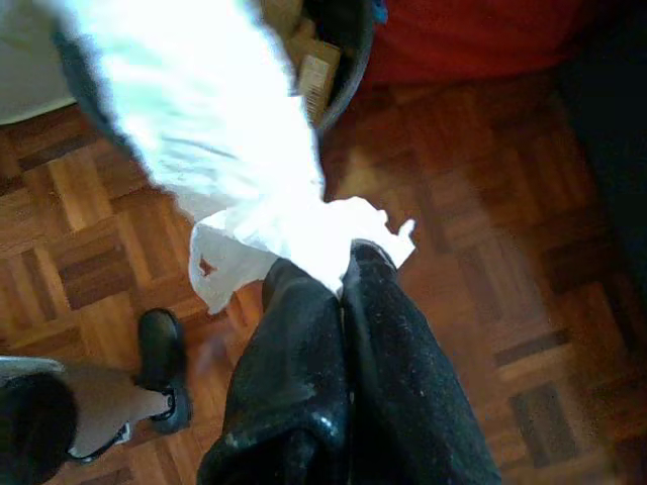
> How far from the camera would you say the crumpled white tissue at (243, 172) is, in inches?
3.9 in
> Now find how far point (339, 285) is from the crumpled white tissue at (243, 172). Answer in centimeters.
4.3 cm
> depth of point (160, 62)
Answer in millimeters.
96 mm
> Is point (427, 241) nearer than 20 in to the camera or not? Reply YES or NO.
NO
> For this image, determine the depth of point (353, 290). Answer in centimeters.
6.8 cm
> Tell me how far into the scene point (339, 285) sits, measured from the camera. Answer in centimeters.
7.0 cm
